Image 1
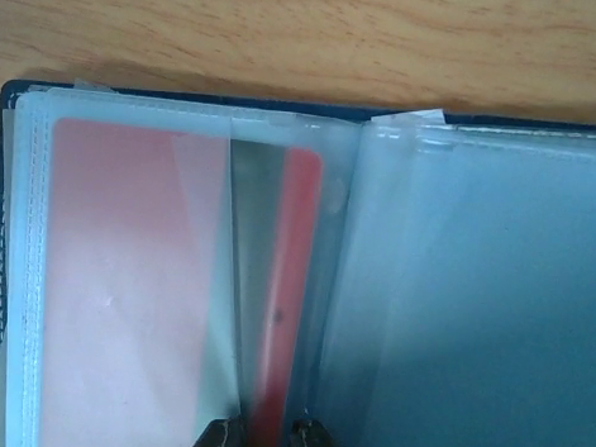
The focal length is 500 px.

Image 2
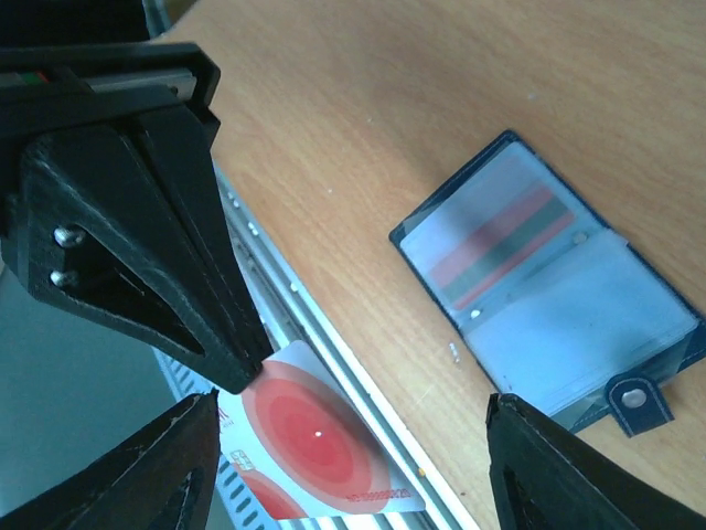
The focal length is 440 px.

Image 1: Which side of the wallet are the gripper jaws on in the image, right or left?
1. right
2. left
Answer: 2
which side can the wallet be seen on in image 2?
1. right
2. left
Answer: 1
